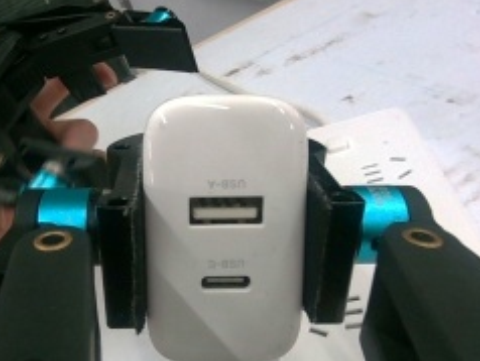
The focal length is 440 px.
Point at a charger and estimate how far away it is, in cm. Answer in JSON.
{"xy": [224, 228], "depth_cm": 9.2}
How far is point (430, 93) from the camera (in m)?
0.315
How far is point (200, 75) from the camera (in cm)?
51.6
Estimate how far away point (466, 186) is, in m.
0.236
